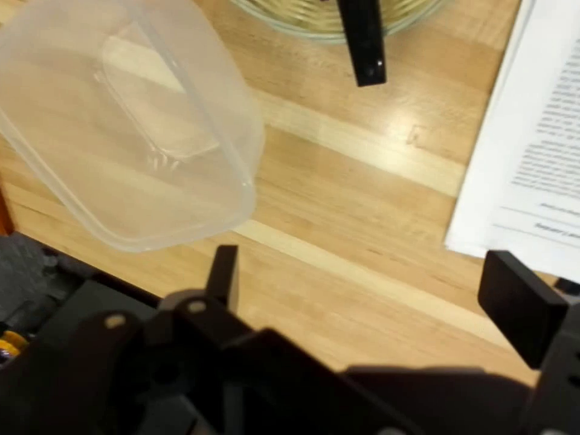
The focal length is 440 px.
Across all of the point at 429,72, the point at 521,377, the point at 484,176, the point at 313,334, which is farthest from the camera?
the point at 313,334

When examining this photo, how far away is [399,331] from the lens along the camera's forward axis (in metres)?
0.456

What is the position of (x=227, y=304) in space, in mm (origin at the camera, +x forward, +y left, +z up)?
(124, 18, -24)

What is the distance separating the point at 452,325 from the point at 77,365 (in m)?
0.395

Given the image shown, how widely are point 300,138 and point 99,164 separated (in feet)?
0.724

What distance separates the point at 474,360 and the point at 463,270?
0.126 metres

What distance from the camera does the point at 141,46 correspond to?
33.7 cm

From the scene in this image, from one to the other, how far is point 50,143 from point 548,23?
43.2cm

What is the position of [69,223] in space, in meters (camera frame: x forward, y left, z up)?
(0.526, 0.265, -0.008)

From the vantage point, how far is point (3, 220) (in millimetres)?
558

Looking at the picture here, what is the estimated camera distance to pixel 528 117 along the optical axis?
0.279 m

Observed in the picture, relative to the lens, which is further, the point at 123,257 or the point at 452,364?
the point at 123,257

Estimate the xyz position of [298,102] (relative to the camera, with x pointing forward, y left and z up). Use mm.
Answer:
(324, -6, 84)

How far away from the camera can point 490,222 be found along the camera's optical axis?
13.27 inches

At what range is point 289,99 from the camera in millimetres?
326

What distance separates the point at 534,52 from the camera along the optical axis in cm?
25.4

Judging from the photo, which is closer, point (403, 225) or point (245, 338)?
point (245, 338)

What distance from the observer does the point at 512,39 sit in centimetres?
25.4

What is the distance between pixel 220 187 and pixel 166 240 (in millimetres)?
81

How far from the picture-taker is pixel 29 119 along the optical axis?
42.4 cm

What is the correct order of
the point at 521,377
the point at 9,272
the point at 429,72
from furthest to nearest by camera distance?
the point at 9,272 → the point at 521,377 → the point at 429,72

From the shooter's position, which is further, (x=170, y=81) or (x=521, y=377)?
(x=521, y=377)

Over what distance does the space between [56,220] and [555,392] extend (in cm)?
56.1
